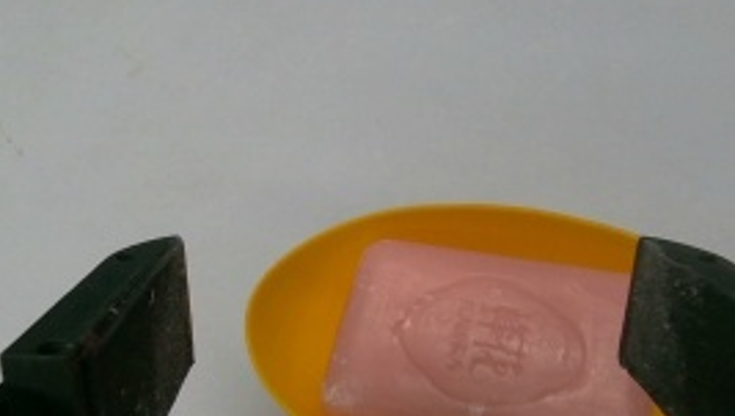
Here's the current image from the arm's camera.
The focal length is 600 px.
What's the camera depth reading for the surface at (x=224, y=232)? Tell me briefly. Close to 0.244 metres.
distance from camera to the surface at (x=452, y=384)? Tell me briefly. Around 0.135 metres.
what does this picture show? a pink bar of soap with a stamped design sits in a yellow-orange oval dish on a pale surface, with two dark gripper fingers on either side.
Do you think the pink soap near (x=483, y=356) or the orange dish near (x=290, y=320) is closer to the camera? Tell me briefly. The pink soap is closest.
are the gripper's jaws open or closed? open, spread wide apart
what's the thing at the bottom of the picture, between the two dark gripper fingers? it's a pink bar of soap sitting in a yellow-orange dish.
